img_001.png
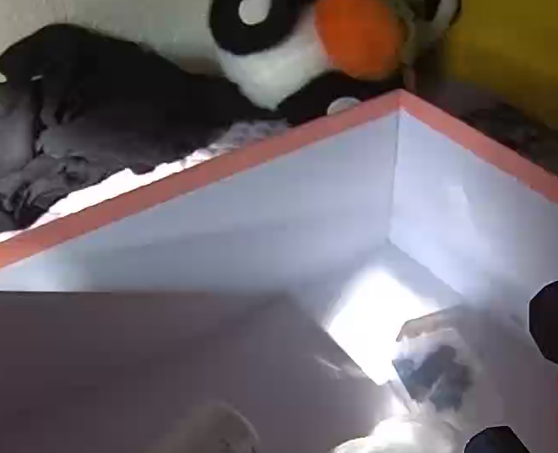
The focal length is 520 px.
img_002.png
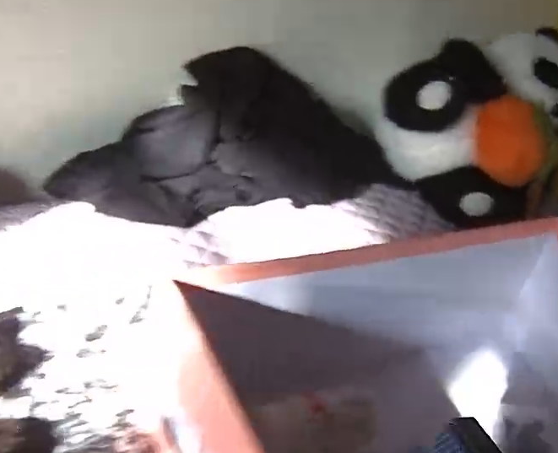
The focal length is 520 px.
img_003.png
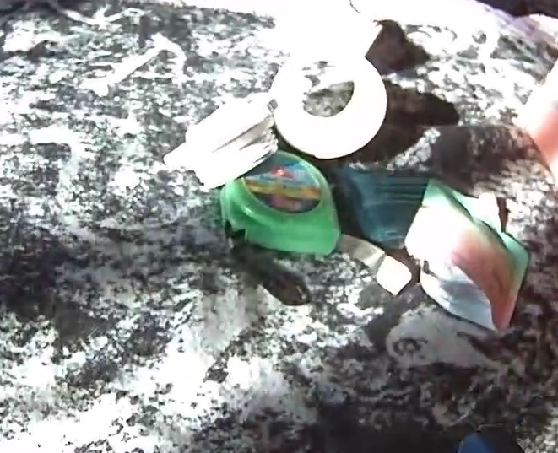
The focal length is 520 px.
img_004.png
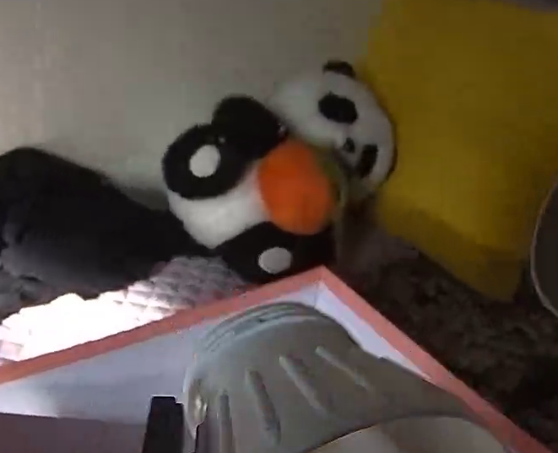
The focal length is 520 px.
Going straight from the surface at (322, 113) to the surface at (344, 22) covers 9.1 in.
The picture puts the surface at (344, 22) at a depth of 33.4 in.
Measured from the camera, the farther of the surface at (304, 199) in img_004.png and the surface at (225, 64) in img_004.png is the surface at (225, 64) in img_004.png.
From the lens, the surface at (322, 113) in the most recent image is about 27.3 in away.
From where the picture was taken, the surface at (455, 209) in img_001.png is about 15.1 in away.
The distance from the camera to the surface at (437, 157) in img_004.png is 28.8 in.
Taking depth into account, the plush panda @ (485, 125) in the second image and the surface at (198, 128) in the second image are 12.0 in apart.
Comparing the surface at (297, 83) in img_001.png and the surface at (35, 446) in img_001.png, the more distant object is the surface at (297, 83) in img_001.png.
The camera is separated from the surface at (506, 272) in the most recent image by 26.4 in.
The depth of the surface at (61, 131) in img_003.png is 12.0 in.
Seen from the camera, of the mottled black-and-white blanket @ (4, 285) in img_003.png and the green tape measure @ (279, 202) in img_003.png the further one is the green tape measure.
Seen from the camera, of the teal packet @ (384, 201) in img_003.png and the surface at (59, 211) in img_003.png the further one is the teal packet @ (384, 201) in img_003.png.
